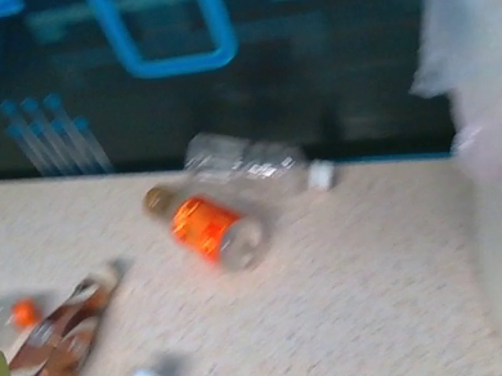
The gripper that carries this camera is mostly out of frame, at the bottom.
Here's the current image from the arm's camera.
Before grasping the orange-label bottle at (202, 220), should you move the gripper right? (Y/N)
N
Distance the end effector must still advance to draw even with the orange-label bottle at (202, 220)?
378 mm forward.
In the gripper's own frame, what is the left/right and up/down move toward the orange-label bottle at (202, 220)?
53 mm left, 187 mm down.
